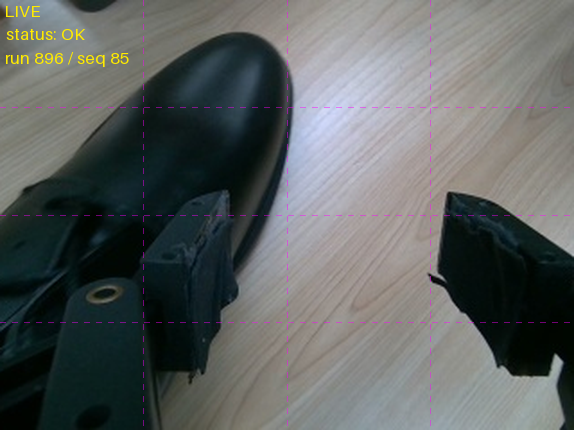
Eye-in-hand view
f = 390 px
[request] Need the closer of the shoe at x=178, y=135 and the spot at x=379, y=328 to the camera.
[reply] The shoe at x=178, y=135.
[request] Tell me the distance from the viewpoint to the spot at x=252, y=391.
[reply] 19.5 centimetres.
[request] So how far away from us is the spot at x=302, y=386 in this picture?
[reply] 19.8 centimetres.
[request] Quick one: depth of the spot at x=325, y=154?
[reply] 23.7 centimetres.
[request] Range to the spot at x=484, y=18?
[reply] 28.6 centimetres.
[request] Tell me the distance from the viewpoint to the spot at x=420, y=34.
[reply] 27.3 centimetres.
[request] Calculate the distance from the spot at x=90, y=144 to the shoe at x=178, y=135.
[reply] 4.0 centimetres.
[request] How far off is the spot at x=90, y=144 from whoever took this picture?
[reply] 17.3 centimetres.
